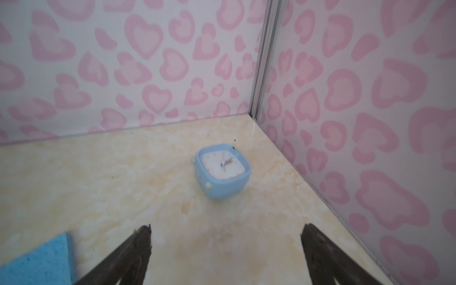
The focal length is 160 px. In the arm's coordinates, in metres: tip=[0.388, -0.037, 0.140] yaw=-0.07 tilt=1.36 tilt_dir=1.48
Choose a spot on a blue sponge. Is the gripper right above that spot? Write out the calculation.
Blue sponge: at (46, 266)
Going straight down, the gripper lands: below the picture
Offset right in the picture ~ -0.200 m
Offset up in the picture ~ 0.021 m
Picture right, in the arm's axes = (cos(yaw), sin(yaw)) = (cos(-0.07), sin(-0.07)) = (0.998, -0.070)
Picture up, in the arm's axes = (-sin(yaw), cos(yaw)) = (0.070, 0.998)
Move = offset right * picture right + offset up * picture up = -0.200 * (0.998, -0.070) + 0.021 * (0.070, 0.998) = (-0.198, 0.035) m
New position = tip + move = (0.388, -0.037) + (-0.198, 0.035) = (0.190, -0.002) m
Distance to move = sqrt((-0.198)**2 + 0.035**2) = 0.201 m
Lined up (within 0.02 m)? 0.201 >= 0.02, so no
